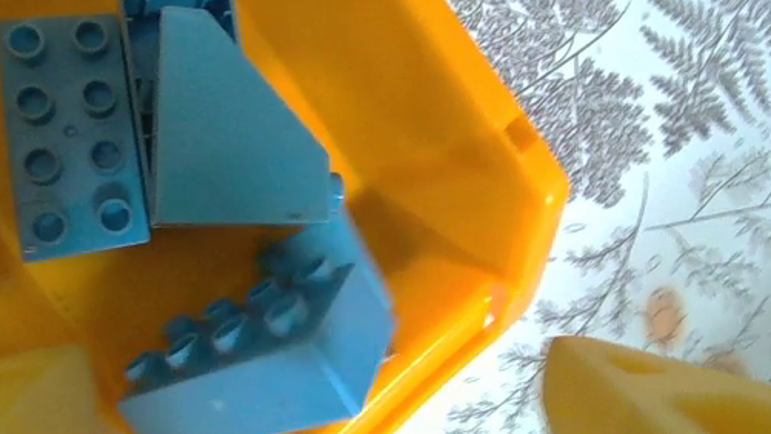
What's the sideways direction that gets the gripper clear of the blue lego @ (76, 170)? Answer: Right
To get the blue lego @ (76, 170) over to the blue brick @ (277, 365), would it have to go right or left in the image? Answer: Right
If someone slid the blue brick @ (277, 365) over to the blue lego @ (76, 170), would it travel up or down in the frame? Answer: Up
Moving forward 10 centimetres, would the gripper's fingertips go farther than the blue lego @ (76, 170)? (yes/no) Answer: Yes
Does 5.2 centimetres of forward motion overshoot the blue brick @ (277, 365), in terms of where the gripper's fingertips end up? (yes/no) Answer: Yes
